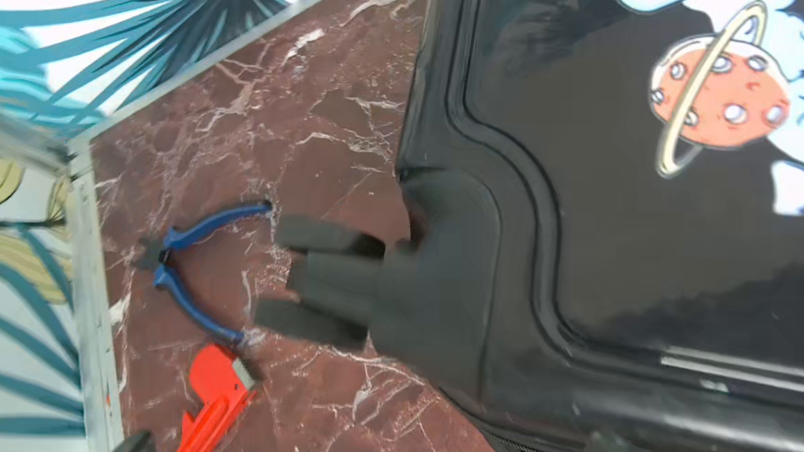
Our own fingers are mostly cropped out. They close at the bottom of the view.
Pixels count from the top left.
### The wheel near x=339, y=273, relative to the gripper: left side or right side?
left

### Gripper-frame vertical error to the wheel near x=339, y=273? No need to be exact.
1 in down

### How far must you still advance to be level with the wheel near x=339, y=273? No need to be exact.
4 in

